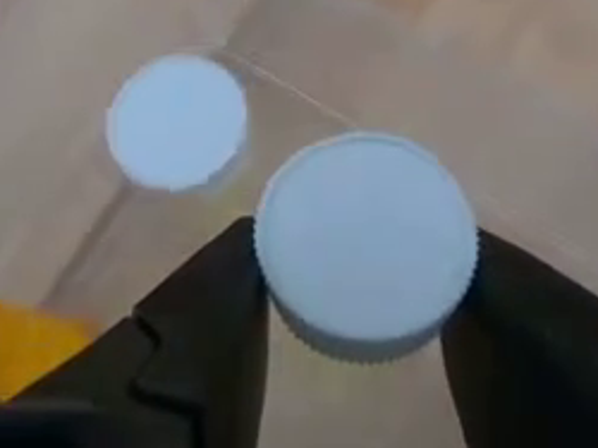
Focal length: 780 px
**Work out how far the cap located at (367, 221) is from the camera's viewpoint. (in centimetres) A rough figure will do. Answer in a sentence.**
From where the picture was taken, the cap located at (367, 221) is about 9 cm away.

**Tell me if the cap located at (367, 221) is wider than 1.3 cm.**
Yes

